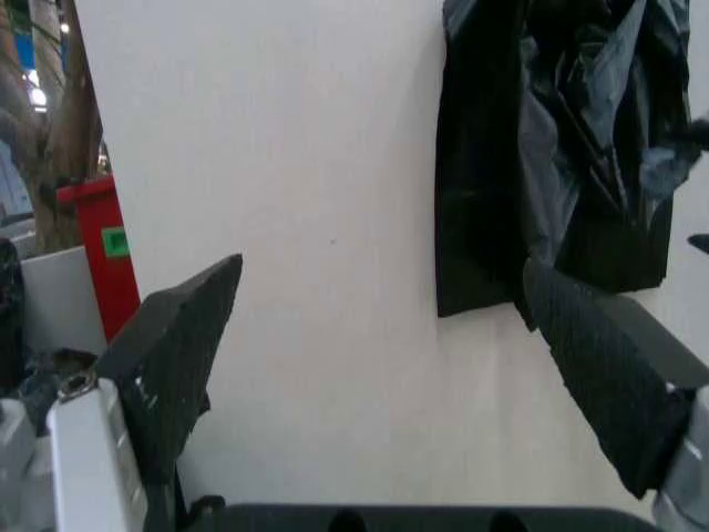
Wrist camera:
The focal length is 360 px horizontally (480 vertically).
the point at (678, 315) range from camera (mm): 502
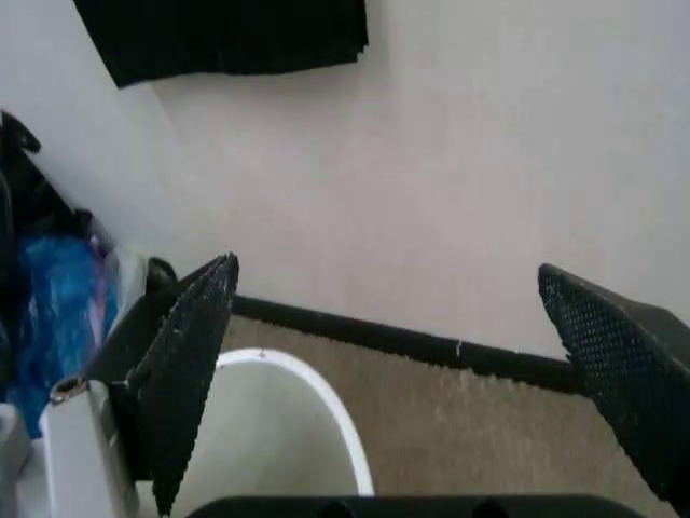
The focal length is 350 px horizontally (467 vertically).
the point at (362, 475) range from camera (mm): 246
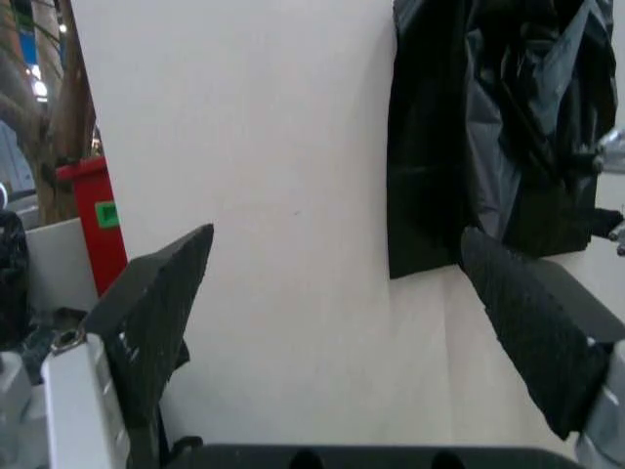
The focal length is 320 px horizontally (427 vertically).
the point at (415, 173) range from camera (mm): 435
